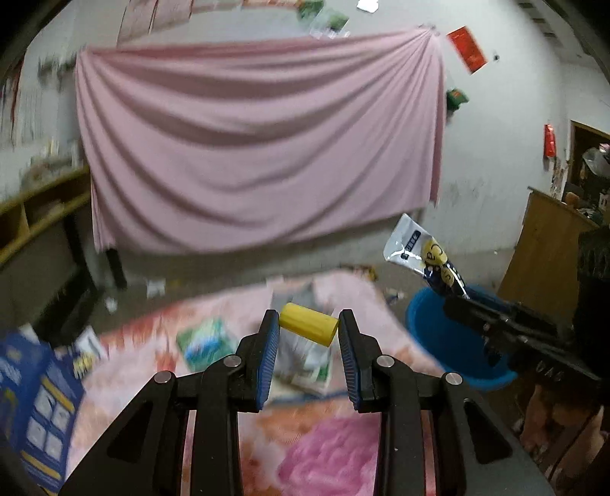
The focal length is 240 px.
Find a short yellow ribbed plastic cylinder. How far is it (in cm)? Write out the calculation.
Pixel: (309, 329)
Opposite edges: (302, 337), (313, 309)
Size in the image = √((313 − 302)² + (337 − 309)²) = 30 px
Physical size ≈ 1.5 cm
Depth = focal length × physical size / size in the image = 240 × 1.5 / 30 = 12.0 cm
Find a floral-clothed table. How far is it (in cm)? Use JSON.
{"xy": [324, 458], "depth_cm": 13.3}
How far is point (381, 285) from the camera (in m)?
1.224
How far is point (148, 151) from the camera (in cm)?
74.0
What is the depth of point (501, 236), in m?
1.628
